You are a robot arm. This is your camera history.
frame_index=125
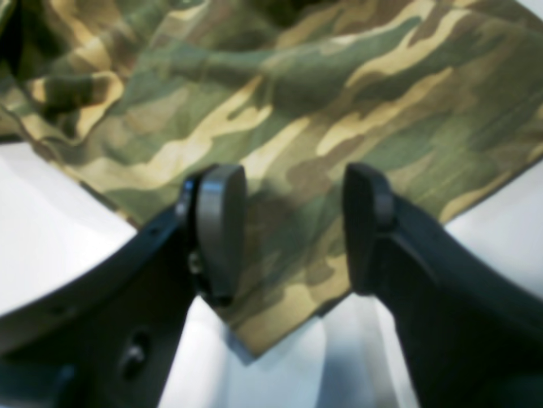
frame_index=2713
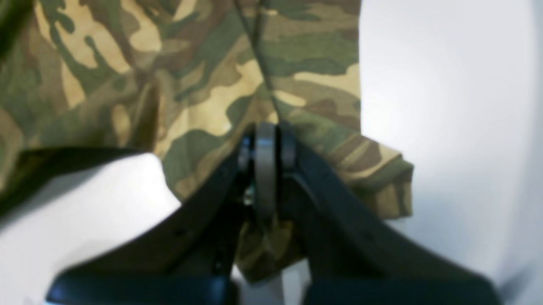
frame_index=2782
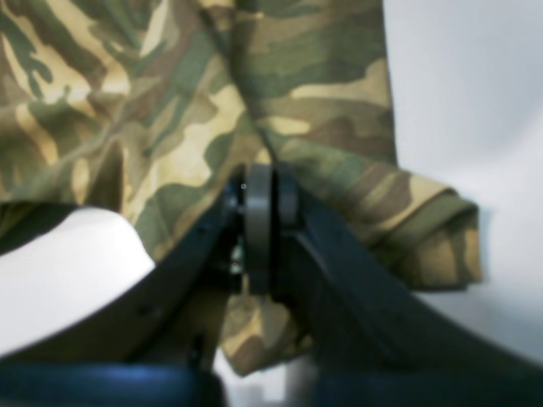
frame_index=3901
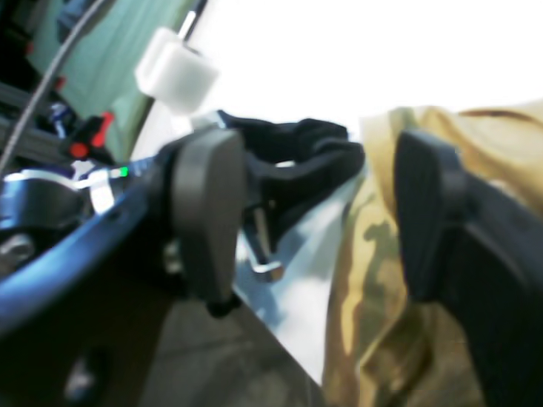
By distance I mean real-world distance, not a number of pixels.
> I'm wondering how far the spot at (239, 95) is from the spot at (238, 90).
Roughly 8 millimetres in a straight line.
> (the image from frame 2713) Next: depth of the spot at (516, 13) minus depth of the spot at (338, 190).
It's 51 millimetres deeper.
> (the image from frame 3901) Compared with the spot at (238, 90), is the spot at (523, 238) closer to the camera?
yes
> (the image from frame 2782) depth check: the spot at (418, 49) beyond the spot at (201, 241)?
yes
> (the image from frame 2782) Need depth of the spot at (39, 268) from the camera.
That's 146 millimetres.
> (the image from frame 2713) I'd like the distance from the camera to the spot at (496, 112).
About 121 millimetres from the camera.
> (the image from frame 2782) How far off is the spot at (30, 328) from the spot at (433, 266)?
They're about 178 millimetres apart.
